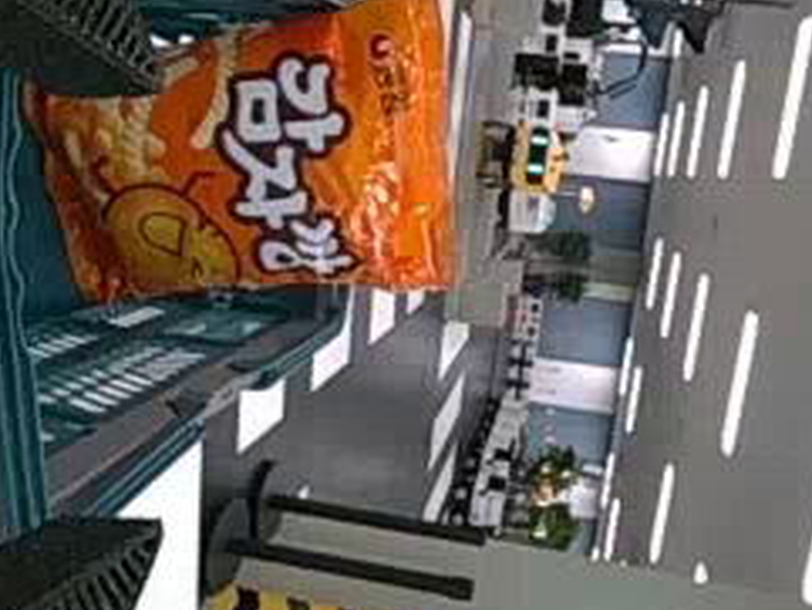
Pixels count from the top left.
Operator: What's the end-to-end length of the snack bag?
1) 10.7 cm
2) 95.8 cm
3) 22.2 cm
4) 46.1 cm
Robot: 3
